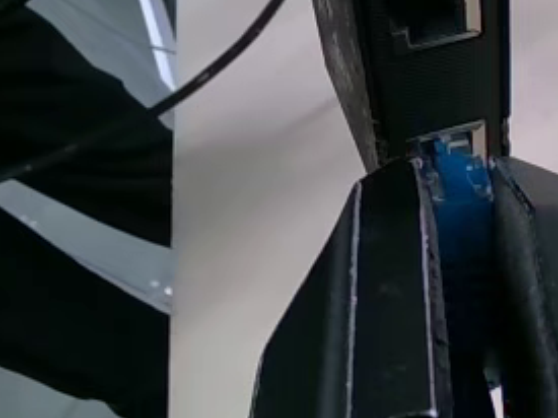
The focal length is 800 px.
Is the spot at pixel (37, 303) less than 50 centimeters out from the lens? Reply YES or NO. NO
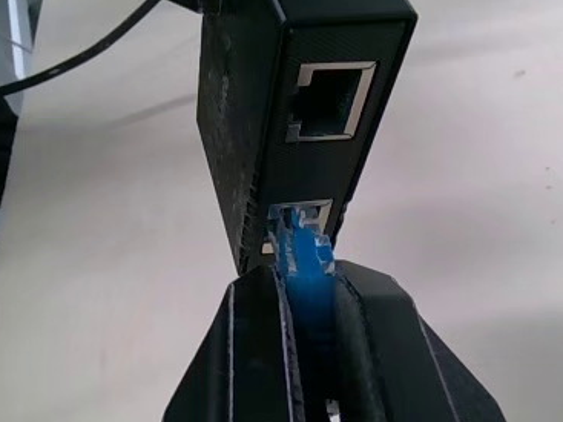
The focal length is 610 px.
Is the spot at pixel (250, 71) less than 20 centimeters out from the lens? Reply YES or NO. YES
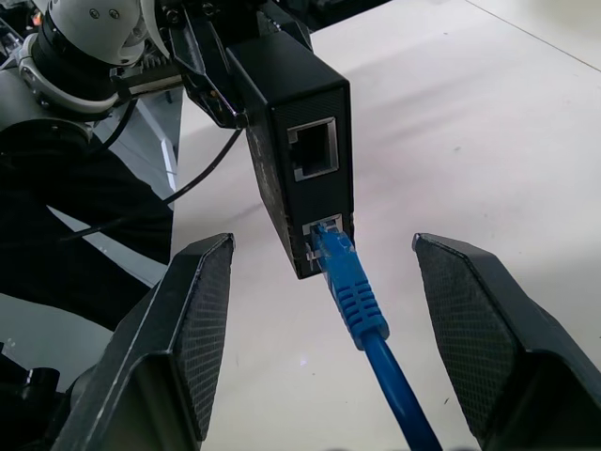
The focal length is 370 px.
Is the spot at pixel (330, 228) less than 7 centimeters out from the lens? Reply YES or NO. NO
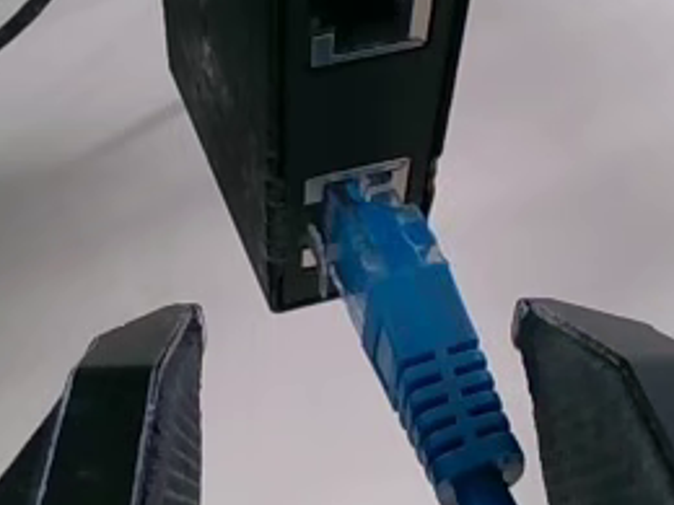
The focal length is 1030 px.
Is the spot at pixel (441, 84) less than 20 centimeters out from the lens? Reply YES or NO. YES
